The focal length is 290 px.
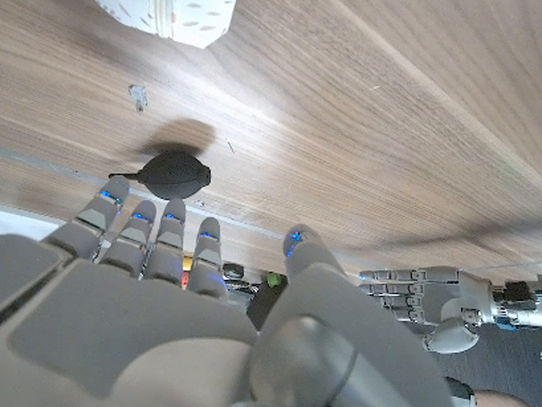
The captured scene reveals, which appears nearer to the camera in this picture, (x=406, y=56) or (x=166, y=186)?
(x=406, y=56)

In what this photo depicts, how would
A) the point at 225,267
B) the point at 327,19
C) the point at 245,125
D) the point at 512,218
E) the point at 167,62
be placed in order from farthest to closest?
1. the point at 225,267
2. the point at 512,218
3. the point at 245,125
4. the point at 167,62
5. the point at 327,19

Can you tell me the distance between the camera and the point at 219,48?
0.214 meters

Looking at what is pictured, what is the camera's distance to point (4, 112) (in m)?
0.268

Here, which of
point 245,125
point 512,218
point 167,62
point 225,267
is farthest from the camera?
point 225,267

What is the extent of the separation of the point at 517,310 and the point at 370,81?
1.445ft

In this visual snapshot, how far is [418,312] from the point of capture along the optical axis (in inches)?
23.34

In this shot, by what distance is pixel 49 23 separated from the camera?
0.189 meters

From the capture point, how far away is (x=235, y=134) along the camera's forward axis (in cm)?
30.4

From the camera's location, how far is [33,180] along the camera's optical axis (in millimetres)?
406

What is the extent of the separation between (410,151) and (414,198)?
11.3cm

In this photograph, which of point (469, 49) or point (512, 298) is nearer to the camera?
point (469, 49)

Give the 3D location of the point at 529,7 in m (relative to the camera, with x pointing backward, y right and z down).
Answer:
(-0.200, 0.145, -0.104)

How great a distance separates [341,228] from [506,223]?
0.718 ft

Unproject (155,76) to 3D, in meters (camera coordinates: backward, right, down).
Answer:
(-0.235, -0.098, -0.099)

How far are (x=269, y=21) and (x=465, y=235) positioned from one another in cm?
48.3

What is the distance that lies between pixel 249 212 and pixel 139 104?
0.872ft

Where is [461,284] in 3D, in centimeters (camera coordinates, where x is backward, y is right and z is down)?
(-55.0, 30.8, 12.5)

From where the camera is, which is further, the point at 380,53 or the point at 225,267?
the point at 225,267

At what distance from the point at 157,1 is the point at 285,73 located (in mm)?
106

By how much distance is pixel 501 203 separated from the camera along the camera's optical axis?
1.411 ft

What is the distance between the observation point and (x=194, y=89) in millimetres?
248

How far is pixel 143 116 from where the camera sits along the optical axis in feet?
0.908
